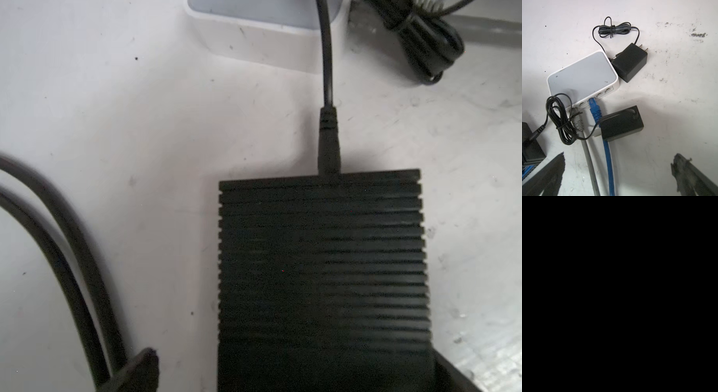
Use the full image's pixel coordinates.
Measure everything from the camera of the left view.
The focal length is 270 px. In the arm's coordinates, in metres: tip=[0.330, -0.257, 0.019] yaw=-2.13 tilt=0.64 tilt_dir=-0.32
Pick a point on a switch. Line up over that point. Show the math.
Switch: pixel (321, 264)
Going straight down, the gripper lands at: (283, 361)
Gap right in the picture ≈ 0.015 m
Gap up in the picture ≈ 0.033 m
Picture right, in the arm's axes = (cos(yaw), sin(yaw)) = (cos(-2.13), sin(-2.13)) = (-0.531, -0.848)
Picture up, in the arm's axes = (-sin(yaw), cos(yaw)) = (0.848, -0.531)
Move = gap right × picture right + gap up × picture up = 0.015 × (-0.531, -0.848) + 0.033 × (0.848, -0.531) = (0.020, -0.030) m
Target = tip + move = (0.330, -0.257) + (0.020, -0.030) = (0.350, -0.287) m
Distance to move = √(0.020² + (-0.030)²) = 0.036 m
Already lined up (within 0.02 m)? 0.036 ≥ 0.02, so no
